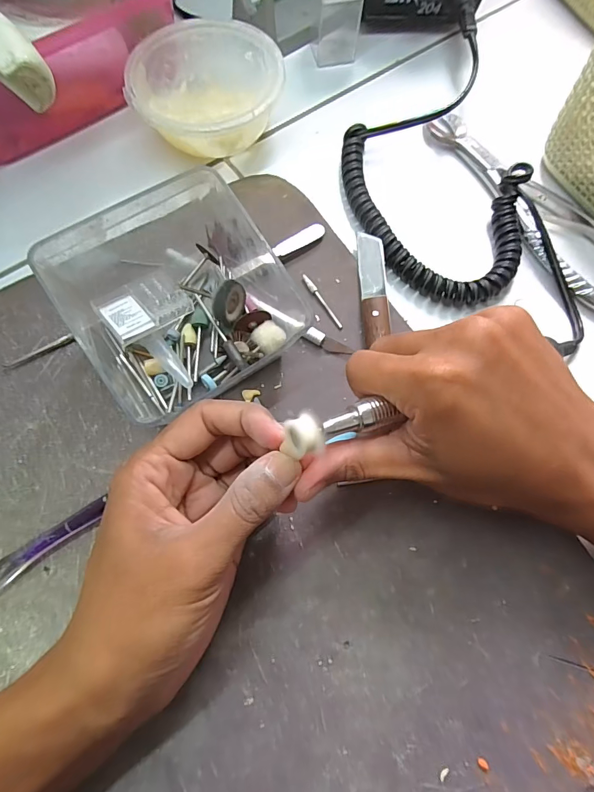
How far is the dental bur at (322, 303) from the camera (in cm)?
26.3
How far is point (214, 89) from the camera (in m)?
0.271
